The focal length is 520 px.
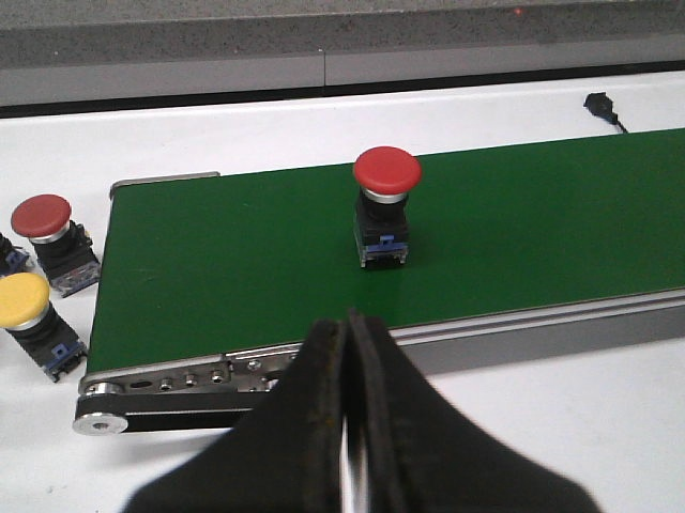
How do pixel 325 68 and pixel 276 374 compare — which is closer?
pixel 276 374

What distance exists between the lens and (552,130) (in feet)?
1.798

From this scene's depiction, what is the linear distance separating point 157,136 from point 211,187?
17.5cm

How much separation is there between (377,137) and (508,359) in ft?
0.852

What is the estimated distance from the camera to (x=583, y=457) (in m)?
0.336

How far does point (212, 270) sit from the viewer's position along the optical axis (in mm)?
341

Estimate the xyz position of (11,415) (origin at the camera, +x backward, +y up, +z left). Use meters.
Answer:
(-0.347, -0.120, 0.218)

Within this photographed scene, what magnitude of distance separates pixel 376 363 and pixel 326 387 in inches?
0.47

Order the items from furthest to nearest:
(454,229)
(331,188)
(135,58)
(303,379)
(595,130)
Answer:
(595,130)
(135,58)
(331,188)
(454,229)
(303,379)

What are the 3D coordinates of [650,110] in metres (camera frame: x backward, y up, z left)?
(-0.574, 0.133, -0.333)

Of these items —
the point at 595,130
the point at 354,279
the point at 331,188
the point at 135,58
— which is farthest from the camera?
the point at 595,130

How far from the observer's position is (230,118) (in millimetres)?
549

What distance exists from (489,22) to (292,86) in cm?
21.3

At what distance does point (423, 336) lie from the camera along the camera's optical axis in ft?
1.060

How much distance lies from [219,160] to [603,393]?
1.234ft

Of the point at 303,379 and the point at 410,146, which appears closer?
the point at 303,379

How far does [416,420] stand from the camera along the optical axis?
7.4cm

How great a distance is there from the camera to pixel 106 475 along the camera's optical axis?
1.064 feet

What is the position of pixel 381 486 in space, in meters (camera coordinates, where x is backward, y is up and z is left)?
(-0.069, -0.033, -0.005)

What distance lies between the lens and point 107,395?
0.284 metres

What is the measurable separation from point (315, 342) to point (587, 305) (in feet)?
0.921

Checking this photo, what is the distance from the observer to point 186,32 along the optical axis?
19.62 inches

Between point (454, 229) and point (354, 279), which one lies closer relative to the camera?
point (354, 279)
